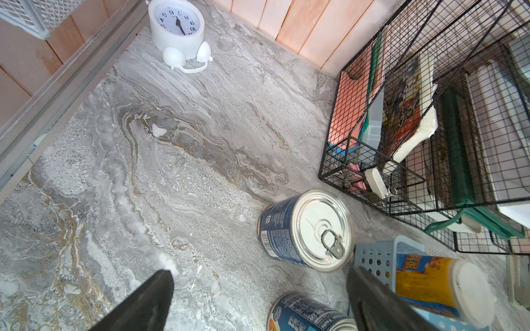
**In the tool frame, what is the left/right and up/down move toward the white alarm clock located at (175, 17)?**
14.5 cm to the left / 16.2 cm up

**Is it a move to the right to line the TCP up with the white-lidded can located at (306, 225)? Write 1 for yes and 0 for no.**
1

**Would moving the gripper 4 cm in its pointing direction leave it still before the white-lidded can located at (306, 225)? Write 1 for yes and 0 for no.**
1

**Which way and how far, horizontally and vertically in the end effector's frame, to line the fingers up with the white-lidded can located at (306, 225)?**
5.1 cm to the right / 5.7 cm down

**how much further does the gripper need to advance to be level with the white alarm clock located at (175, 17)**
33.2 cm

